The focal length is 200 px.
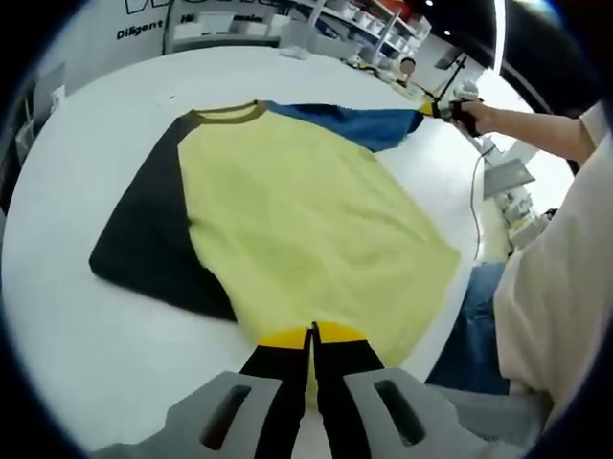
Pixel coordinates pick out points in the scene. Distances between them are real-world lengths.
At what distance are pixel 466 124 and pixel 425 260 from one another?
0.382m

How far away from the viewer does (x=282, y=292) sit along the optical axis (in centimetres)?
16.4

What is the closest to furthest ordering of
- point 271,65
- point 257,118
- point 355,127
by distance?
point 257,118 → point 355,127 → point 271,65

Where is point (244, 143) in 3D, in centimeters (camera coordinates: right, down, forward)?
(-8.7, -11.3, 24.1)

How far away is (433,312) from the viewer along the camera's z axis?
205mm

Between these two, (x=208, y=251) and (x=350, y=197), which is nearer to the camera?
(x=208, y=251)

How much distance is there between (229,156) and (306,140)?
12.4cm

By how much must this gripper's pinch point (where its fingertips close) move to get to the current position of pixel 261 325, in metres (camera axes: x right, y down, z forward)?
(-0.035, 0.024, 0.018)

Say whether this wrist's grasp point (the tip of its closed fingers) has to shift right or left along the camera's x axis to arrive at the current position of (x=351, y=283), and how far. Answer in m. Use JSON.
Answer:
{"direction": "right", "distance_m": 0.042}

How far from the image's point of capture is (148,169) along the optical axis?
17.4cm

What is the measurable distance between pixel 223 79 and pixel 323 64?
639 mm

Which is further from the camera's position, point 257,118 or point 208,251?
point 257,118

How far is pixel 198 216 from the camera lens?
0.170 metres

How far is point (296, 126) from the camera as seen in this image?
0.300 m

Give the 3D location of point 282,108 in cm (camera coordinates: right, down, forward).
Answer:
(-5.2, -22.1, 32.1)

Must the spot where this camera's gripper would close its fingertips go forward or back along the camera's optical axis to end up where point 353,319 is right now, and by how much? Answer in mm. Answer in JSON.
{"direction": "forward", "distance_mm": 47}

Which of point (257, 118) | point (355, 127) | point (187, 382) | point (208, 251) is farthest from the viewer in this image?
point (355, 127)

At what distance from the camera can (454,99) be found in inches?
12.83

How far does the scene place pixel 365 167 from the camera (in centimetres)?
30.0

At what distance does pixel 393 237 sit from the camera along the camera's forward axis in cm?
24.3

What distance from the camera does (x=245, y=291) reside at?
0.499 ft

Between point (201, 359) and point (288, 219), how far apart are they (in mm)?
153

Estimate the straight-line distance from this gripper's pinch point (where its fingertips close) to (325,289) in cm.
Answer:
5.8

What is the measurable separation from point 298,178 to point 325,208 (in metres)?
0.050

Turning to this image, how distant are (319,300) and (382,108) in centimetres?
65.3

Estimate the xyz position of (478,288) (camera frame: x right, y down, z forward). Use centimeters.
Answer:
(28.1, 9.8, 24.4)

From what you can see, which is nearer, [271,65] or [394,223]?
[394,223]
